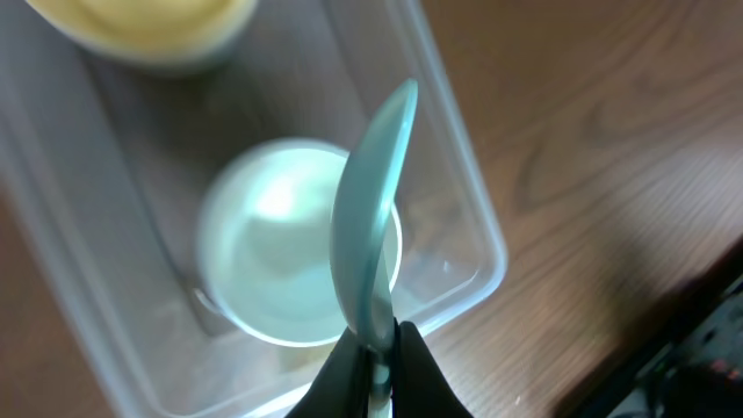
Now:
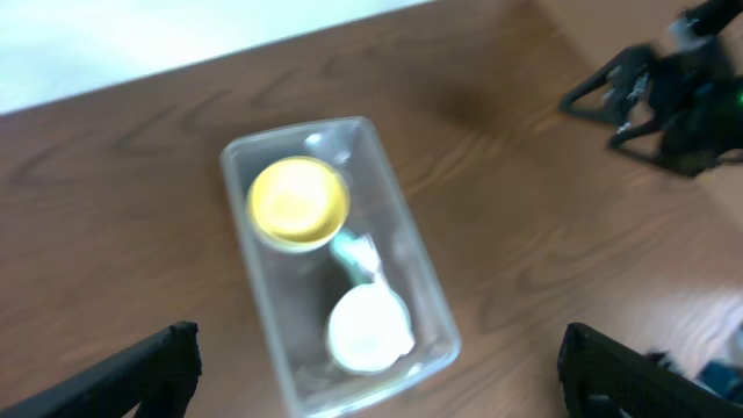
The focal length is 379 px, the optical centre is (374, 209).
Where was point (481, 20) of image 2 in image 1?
out of view
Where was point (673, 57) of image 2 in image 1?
out of view
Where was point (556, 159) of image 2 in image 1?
out of view
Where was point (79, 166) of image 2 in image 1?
out of view
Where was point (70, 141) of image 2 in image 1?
out of view
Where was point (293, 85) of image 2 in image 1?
out of view
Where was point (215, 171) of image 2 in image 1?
out of view
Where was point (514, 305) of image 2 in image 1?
[574, 166]
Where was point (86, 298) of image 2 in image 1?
out of view
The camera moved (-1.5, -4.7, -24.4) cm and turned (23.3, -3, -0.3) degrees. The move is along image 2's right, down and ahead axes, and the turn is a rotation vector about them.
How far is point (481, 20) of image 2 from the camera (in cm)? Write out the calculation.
In image 1: out of view, so can't triangulate
Estimated depth ≈ 78.6 cm
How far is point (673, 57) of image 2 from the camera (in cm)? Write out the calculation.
In image 1: out of view, so can't triangulate
Estimated depth ≈ 30.5 cm
